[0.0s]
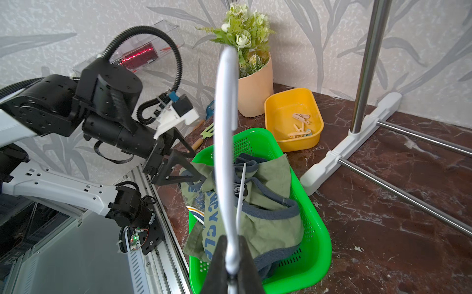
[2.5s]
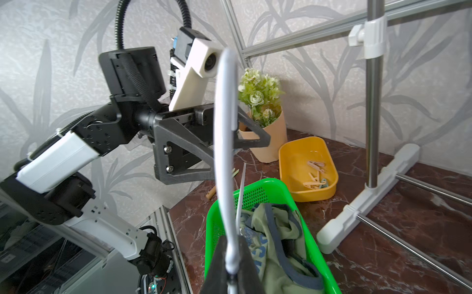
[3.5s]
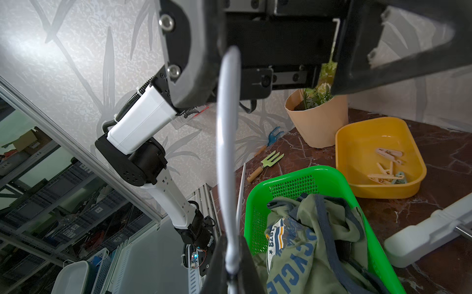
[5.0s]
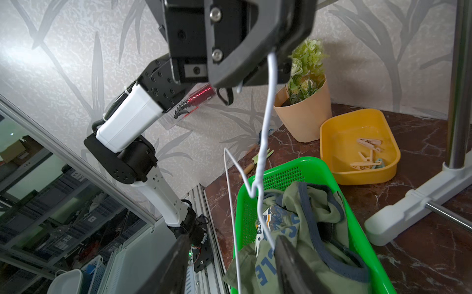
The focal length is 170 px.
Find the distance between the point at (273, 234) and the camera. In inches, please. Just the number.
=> 11.7
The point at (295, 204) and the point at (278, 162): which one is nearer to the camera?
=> point at (295, 204)
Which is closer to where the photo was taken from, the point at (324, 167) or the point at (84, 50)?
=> point at (324, 167)
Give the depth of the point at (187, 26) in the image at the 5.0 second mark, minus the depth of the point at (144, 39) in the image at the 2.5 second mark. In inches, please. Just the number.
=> -20.0
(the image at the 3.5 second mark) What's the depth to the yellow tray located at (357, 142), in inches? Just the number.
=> 21.7
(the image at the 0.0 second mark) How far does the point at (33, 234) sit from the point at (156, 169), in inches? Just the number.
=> 90.2
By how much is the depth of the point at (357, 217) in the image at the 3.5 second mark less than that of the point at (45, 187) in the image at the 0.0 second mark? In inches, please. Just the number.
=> 1.9
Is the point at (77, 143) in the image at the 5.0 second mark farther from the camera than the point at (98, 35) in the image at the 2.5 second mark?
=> yes
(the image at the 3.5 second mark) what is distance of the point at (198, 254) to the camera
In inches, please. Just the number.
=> 22.2
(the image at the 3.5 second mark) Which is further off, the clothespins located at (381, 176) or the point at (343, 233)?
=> clothespins located at (381, 176)
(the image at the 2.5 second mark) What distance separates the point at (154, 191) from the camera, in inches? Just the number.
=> 31.6
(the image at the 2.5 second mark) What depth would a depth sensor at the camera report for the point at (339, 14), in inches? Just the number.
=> 17.7
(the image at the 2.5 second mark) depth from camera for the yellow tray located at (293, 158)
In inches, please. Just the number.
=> 26.8
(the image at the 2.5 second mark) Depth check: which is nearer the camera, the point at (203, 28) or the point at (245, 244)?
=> point at (245, 244)
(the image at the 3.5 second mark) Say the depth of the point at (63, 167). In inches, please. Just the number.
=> 84.2
